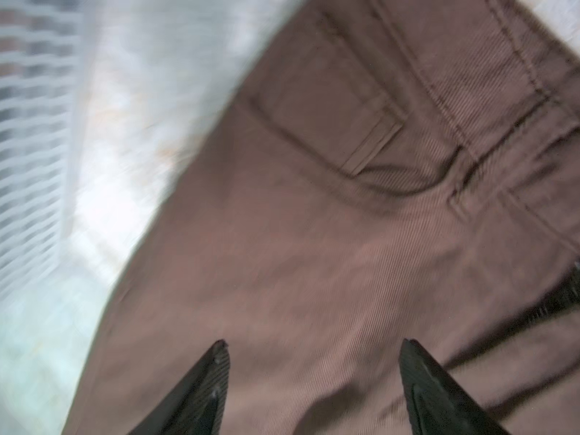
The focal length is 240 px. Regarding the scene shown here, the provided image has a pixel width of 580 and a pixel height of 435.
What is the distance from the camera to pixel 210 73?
0.463 feet

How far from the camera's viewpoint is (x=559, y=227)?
0.105 m

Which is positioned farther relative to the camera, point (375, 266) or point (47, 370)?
point (47, 370)

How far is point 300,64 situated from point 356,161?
5.4cm

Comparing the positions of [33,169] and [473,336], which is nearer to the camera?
[473,336]

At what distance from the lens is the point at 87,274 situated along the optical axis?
0.779 ft

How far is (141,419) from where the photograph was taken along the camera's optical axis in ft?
0.956

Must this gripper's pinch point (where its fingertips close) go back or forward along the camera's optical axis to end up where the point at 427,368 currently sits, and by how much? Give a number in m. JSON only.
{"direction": "back", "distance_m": 0.021}

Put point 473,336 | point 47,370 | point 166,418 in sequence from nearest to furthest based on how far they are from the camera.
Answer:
1. point 166,418
2. point 473,336
3. point 47,370

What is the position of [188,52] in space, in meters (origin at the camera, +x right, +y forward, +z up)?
(-0.056, 0.142, 0.087)

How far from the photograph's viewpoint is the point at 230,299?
0.189 metres

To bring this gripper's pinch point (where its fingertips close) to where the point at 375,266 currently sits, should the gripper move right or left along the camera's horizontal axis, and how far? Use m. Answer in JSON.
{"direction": "right", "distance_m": 0.043}

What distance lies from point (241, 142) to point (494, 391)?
21.2 centimetres

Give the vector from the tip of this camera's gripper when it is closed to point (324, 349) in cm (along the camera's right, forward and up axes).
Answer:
(1.7, 7.8, -3.8)

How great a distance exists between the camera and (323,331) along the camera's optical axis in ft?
0.552

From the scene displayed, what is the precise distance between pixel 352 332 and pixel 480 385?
85 mm

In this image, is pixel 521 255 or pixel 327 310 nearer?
pixel 521 255

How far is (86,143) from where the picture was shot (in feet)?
0.615

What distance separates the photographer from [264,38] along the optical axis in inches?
4.95

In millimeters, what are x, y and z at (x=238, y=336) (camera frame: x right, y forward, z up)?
(-40, 198, -88)

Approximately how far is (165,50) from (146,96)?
0.029 metres

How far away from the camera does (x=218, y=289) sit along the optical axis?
0.190 m

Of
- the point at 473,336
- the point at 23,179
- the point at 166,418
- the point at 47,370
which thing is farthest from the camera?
the point at 47,370

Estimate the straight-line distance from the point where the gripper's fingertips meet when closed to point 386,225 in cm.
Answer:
7.5

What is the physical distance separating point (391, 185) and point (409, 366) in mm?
79

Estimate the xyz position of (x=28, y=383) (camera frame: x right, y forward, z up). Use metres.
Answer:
(-0.331, 0.349, -0.198)

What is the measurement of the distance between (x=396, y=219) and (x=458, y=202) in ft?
0.103
